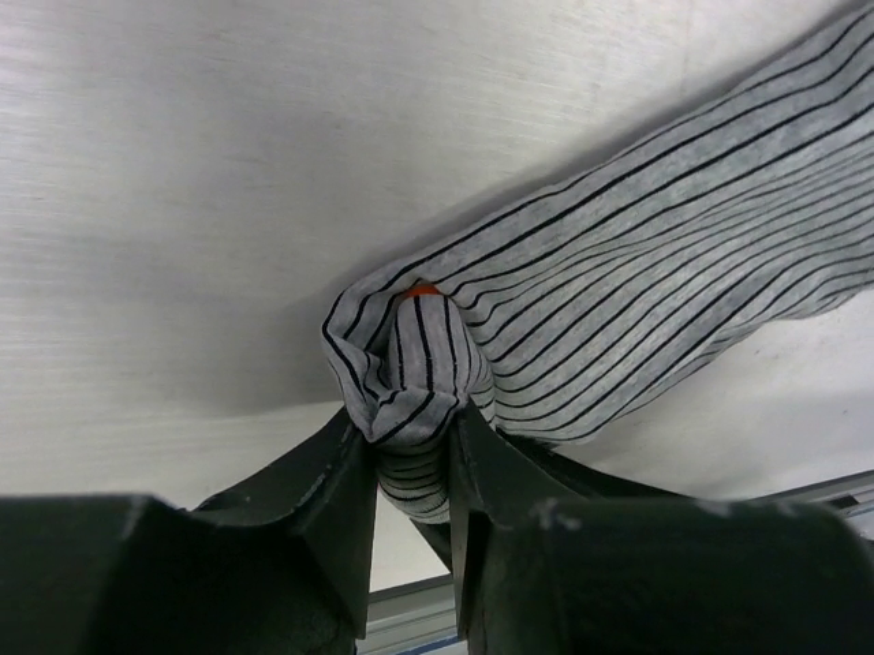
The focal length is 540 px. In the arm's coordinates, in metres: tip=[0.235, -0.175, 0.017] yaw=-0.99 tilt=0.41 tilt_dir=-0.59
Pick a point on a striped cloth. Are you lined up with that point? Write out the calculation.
Striped cloth: pixel (587, 296)
Spot straight below the gripper: (407, 377)
Gap right in the picture ≈ 0.051 m
Gap up in the picture ≈ 0.021 m
Picture right, in the arm's axes = (cos(yaw), sin(yaw)) = (cos(-0.99), sin(-0.99)) = (0.549, -0.836)
Picture up, in the arm's axes = (-sin(yaw), cos(yaw)) = (0.836, 0.549)
Move = gap right * picture right + gap up * picture up = 0.051 * (0.549, -0.836) + 0.021 * (0.836, 0.549) = (0.046, -0.031) m
Target = tip + move = (0.235, -0.175) + (0.046, -0.031) = (0.281, -0.206) m
Distance to move = sqrt(0.046^2 + (-0.031)^2) = 0.055 m
Lined up (within 0.02 m)? 0.055 >= 0.02, so no
